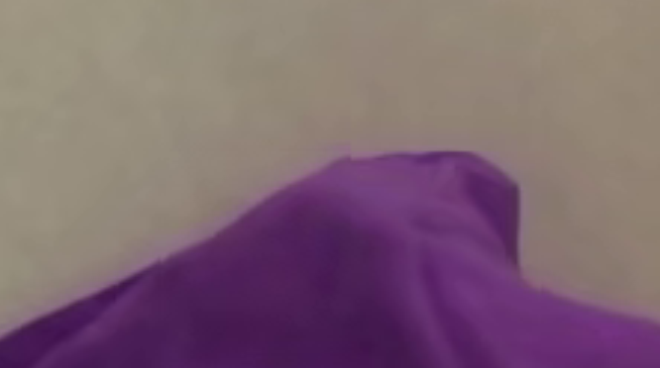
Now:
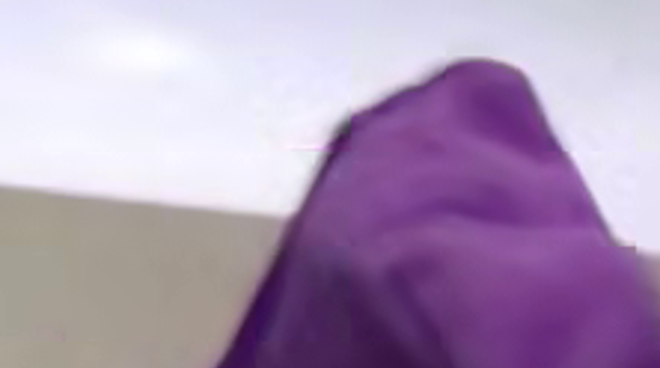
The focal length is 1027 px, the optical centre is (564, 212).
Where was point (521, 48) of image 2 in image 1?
out of view
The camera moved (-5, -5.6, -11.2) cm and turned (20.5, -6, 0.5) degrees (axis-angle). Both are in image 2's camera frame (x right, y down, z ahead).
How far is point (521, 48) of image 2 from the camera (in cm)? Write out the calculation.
Same point in image 1: out of view, so can't triangulate
Estimated depth ≈ 48.1 cm
